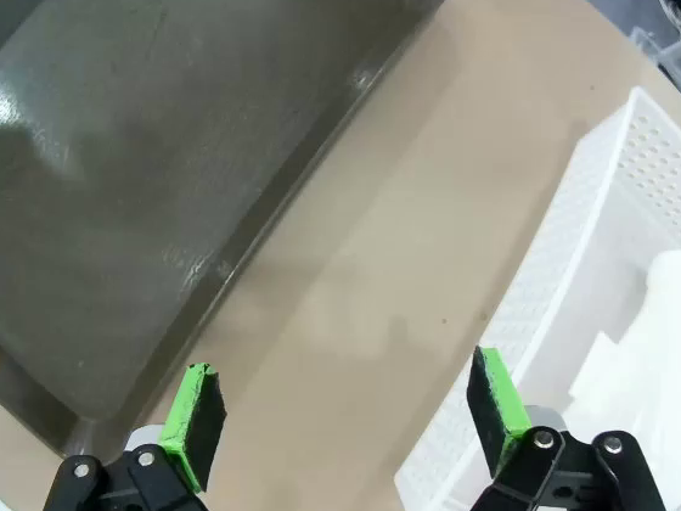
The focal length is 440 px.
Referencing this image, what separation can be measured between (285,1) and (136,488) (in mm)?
284

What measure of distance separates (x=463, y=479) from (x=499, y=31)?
0.314m

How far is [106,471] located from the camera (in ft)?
0.275

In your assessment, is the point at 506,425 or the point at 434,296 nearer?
the point at 506,425

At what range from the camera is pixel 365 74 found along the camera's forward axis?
261 mm

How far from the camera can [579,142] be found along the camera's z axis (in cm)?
28.1

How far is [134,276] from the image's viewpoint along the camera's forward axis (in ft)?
0.755

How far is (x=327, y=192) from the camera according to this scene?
0.254 meters

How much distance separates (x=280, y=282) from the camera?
0.803ft

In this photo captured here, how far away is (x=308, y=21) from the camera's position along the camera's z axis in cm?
26.0

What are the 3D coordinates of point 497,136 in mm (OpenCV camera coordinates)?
(105, -79, 274)

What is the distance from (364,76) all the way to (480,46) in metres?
0.095

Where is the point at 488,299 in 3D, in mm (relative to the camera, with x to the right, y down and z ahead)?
(91, 27, 260)

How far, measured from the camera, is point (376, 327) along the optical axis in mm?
250

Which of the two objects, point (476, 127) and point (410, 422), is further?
point (476, 127)

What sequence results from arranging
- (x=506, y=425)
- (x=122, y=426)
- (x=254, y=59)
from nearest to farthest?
(x=506, y=425) < (x=122, y=426) < (x=254, y=59)

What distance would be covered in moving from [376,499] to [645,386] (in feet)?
0.601

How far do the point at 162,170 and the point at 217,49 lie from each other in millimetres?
85

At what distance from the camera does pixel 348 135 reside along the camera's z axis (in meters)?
0.260

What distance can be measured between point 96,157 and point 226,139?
0.081 meters

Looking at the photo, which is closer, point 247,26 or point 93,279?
point 93,279

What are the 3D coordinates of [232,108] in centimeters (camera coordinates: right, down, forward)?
(-6.4, -8.7, 24.7)

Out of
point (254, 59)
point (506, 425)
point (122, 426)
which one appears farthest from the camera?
point (254, 59)
